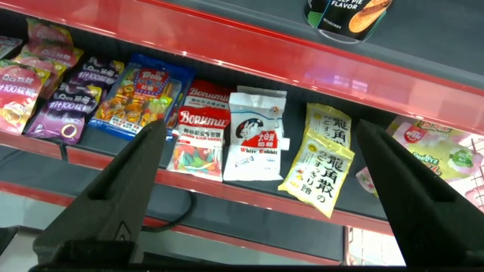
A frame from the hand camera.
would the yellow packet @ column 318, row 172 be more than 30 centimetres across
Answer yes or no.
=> No
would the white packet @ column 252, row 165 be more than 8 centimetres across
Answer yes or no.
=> Yes
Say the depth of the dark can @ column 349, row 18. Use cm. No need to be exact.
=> It's 20 centimetres away.
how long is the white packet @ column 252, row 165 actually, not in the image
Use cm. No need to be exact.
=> Probably 21 centimetres.
